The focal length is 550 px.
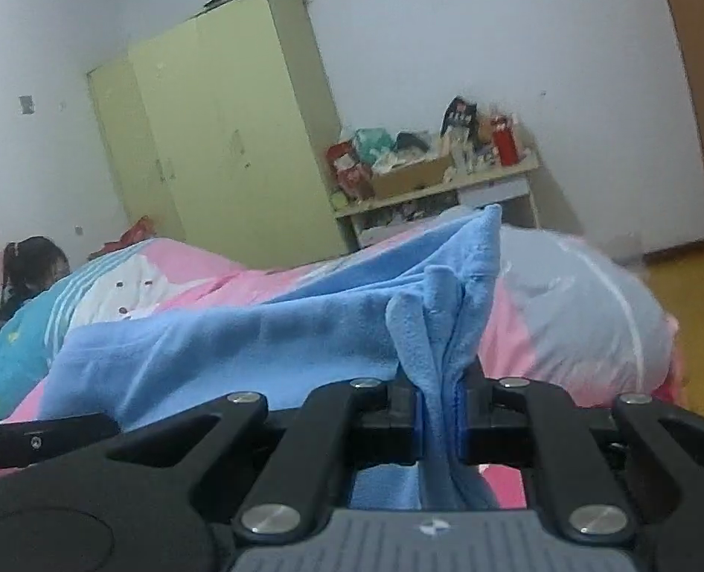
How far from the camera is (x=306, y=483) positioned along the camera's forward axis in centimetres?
6.9

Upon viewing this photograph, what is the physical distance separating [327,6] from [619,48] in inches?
53.62

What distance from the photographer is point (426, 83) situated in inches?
93.94

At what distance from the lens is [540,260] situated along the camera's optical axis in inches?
36.87

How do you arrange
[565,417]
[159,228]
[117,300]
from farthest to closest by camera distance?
[159,228], [117,300], [565,417]

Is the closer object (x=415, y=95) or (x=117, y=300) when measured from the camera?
(x=117, y=300)

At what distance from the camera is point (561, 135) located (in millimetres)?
2278

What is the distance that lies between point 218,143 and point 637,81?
74.92 inches

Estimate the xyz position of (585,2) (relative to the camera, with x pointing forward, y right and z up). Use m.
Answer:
(1.999, 0.990, 1.223)

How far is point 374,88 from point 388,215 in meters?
0.616

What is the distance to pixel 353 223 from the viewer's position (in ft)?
8.160

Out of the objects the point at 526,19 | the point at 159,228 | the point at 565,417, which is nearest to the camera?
the point at 565,417

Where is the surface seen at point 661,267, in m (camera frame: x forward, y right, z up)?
(2.326, 1.462, 0.064)

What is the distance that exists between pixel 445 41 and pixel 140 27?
1.629 meters

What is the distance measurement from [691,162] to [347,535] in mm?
2633

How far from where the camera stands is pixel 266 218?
2.460 metres

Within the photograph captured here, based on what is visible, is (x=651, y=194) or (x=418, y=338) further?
(x=651, y=194)

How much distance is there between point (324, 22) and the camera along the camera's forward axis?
7.860 feet

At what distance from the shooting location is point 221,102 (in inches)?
91.03

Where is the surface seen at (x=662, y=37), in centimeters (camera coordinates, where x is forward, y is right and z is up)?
(193.8, 133.5, 107.0)

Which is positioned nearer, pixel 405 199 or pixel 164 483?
pixel 164 483

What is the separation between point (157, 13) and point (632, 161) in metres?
2.498

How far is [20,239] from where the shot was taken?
2.042m
